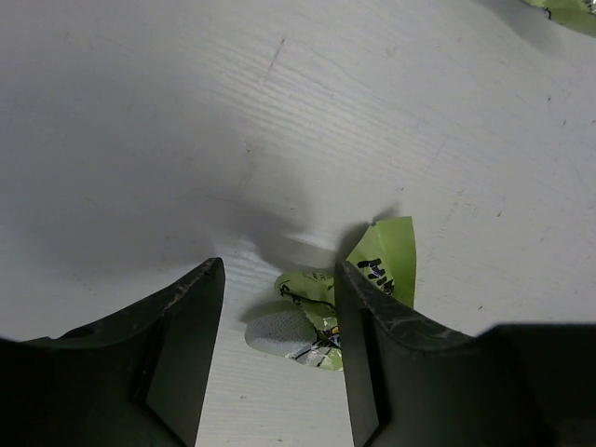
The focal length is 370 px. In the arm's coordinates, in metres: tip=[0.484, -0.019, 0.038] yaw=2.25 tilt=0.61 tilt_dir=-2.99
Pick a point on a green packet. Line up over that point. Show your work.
Green packet: pixel (303, 334)
Going straight down, the gripper lands at: (267, 252)
Gap right in the picture: about 0.012 m
Gap up in the picture: about -0.036 m
Picture right, in the arm's axes = (cos(yaw), sin(yaw)) = (cos(2.25), sin(2.25)) = (-0.628, 0.778)
Picture up, in the arm's axes = (-sin(yaw), cos(yaw)) = (-0.778, -0.628)
Move = gap right * picture right + gap up * picture up = 0.012 * (-0.628, 0.778) + (-0.036) * (-0.778, -0.628) = (0.020, 0.032) m
New position = tip + move = (0.484, -0.019) + (0.020, 0.032) = (0.504, 0.013) m
Distance to move = sqrt(0.020^2 + 0.032^2) = 0.038 m
Lined up already (within 0.02 m)? 0.038 >= 0.02, so no
